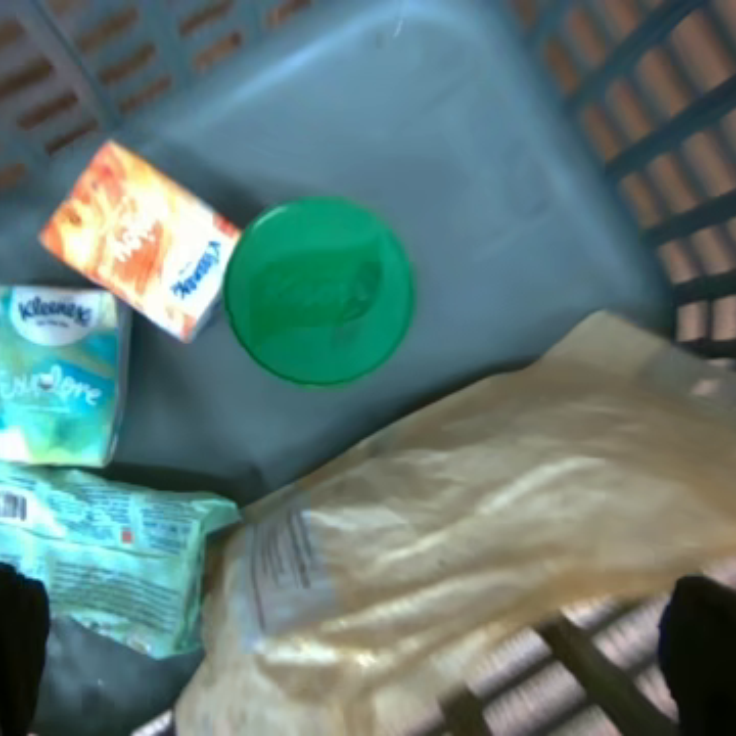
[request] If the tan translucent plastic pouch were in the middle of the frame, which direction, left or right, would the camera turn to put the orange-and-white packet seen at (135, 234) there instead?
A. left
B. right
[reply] A.
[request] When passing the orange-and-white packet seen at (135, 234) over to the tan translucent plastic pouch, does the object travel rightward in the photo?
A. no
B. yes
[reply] B.
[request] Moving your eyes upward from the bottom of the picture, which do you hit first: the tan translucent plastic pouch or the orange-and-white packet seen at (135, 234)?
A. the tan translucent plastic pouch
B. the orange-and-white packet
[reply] A.
